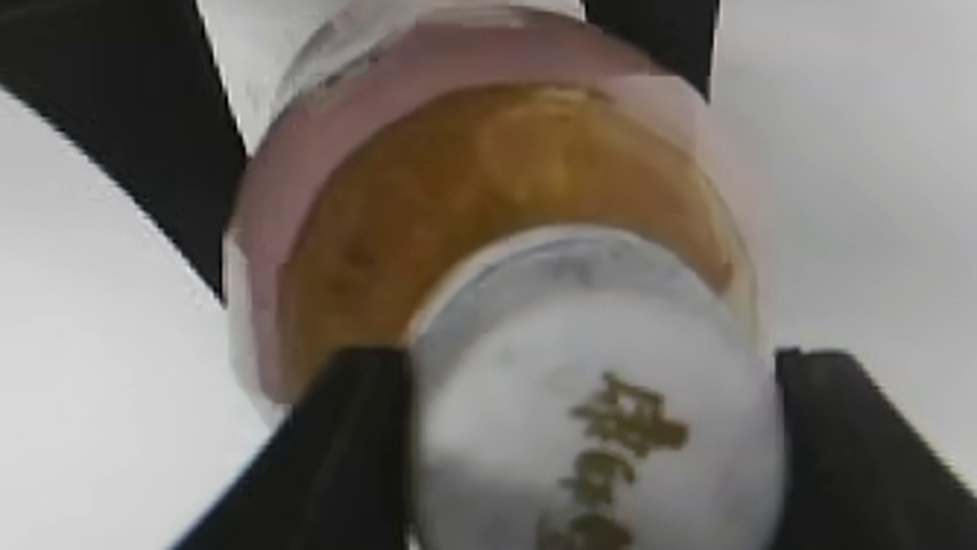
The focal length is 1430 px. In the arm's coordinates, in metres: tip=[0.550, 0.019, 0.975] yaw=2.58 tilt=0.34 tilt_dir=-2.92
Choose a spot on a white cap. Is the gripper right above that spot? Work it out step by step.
White cap: at (595, 498)
Going straight down, the gripper lands at: (595, 463)
Gap right in the picture: about -0.003 m
Gap up in the picture: about 0.001 m
Picture right, in the arm's axes = (cos(yaw), sin(yaw)) = (cos(2.58), sin(2.58)) = (-0.846, 0.533)
Picture up, in the arm's axes = (-sin(yaw), cos(yaw)) = (-0.533, -0.846)
Move = gap right * picture right + gap up * picture up = -0.003 * (-0.846, 0.533) + 0.001 * (-0.533, -0.846) = (0.002, -0.002) m
Goal = tip + move = (0.550, 0.019) + (0.002, -0.002) = (0.552, 0.017) m
Distance to move = sqrt(0.002^2 + (-0.002)^2) = 0.003 m
Lined up (within 0.02 m)? 0.003 < 0.02, so yes
